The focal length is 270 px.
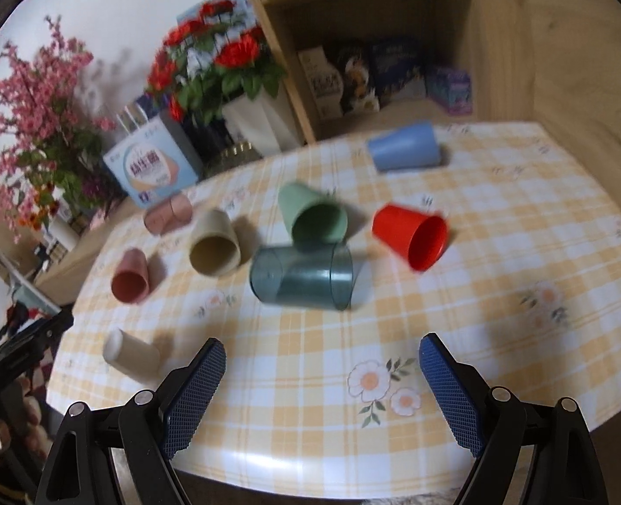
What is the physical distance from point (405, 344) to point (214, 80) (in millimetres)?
515

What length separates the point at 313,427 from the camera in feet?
0.664

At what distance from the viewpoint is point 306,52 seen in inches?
21.79

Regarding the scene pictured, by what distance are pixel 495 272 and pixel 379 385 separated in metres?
0.172

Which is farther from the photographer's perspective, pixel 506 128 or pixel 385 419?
pixel 506 128

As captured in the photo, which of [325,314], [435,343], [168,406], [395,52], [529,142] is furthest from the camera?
[395,52]

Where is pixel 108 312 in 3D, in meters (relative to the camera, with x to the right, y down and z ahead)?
(-0.412, 0.112, 0.423)

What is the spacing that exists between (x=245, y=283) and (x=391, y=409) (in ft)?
0.777

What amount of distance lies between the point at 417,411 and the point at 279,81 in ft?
1.791

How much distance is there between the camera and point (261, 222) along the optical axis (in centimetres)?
42.5

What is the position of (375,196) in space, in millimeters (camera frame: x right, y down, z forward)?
(94, -83, 383)

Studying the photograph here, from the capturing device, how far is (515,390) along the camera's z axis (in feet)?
0.524

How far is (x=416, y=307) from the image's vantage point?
249mm

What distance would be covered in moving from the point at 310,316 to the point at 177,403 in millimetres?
220

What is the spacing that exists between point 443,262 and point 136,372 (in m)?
0.401

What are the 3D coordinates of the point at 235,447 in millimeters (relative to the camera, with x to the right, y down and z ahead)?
(-76, 188, 205)

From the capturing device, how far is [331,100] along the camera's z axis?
65.8 cm

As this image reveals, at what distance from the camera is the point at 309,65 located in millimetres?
579

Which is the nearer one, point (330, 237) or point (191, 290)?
point (330, 237)

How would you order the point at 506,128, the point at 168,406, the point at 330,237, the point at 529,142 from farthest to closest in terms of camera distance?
the point at 506,128
the point at 529,142
the point at 330,237
the point at 168,406

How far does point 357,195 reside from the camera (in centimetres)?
39.5

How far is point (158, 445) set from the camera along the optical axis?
5.0 cm

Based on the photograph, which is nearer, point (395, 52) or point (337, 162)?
point (337, 162)
